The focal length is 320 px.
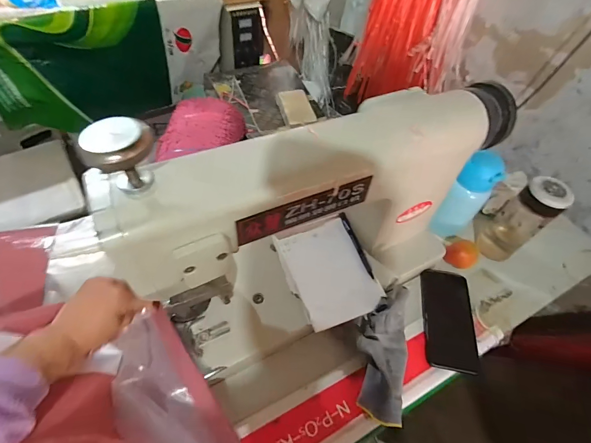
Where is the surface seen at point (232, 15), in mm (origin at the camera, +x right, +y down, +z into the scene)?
(-264, -861, 1322)

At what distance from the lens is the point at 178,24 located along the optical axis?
4.276ft

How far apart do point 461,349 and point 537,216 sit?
0.258 m

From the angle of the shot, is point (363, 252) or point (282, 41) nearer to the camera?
point (363, 252)

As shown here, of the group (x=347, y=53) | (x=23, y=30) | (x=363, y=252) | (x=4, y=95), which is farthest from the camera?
(x=4, y=95)

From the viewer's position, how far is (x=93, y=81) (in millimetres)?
1371

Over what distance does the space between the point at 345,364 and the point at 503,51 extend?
82.5cm

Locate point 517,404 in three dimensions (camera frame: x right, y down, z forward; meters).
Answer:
(0.584, 0.482, 0.835)

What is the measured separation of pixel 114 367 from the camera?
1.331 ft

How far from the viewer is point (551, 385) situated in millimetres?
778

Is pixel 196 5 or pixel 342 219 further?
pixel 196 5

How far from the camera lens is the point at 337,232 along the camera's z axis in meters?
0.550

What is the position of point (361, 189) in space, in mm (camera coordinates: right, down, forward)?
(77, -37, 369)

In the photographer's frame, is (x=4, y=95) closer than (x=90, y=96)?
Yes

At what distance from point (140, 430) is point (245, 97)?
4.238ft

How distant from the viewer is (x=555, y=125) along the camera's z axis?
747 millimetres

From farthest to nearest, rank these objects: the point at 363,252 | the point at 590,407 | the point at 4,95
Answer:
the point at 4,95 > the point at 590,407 > the point at 363,252

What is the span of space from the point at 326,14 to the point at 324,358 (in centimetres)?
124.6

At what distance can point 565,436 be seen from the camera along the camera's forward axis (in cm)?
72.0

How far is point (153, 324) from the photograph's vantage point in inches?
17.43

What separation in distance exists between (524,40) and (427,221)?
0.560 meters

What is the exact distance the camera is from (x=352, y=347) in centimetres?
48.8

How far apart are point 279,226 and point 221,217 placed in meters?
0.073
